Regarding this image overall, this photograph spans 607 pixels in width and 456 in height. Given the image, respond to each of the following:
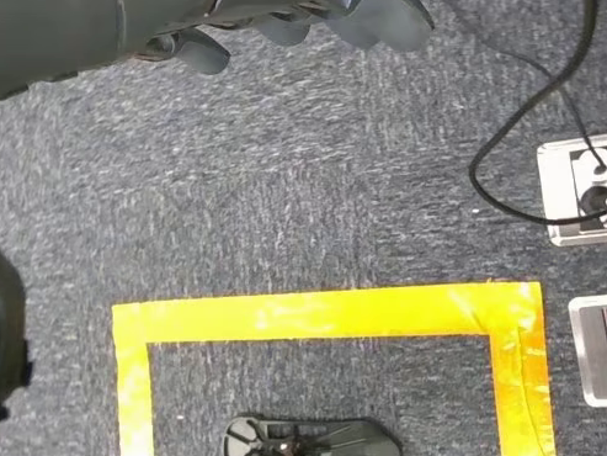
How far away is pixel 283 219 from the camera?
0.657m

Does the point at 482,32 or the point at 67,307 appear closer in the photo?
the point at 482,32

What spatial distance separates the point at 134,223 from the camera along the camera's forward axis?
72.5cm

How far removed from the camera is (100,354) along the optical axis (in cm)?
74.4

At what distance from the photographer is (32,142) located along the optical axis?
0.783m

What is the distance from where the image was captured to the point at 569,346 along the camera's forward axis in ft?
1.830

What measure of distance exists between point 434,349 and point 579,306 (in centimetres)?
15.6

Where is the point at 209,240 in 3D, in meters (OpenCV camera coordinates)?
(-0.122, 0.016, 0.688)

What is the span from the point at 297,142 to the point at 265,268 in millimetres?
160

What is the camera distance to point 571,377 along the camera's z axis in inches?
21.93

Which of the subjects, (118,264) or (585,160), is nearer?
(585,160)

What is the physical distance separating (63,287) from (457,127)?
0.581m

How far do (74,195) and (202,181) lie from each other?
0.689 ft

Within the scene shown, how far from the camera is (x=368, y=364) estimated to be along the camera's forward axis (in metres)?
0.623

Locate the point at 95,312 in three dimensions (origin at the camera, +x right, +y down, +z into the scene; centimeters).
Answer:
(-29.4, 11.9, 74.6)

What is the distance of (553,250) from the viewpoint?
563 mm

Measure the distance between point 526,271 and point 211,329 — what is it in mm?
383

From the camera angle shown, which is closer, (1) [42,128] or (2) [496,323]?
(2) [496,323]

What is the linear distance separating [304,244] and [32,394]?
48.1 cm

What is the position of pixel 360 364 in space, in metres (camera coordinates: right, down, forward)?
(0.065, 0.157, 0.626)

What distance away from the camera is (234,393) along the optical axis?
2.226ft
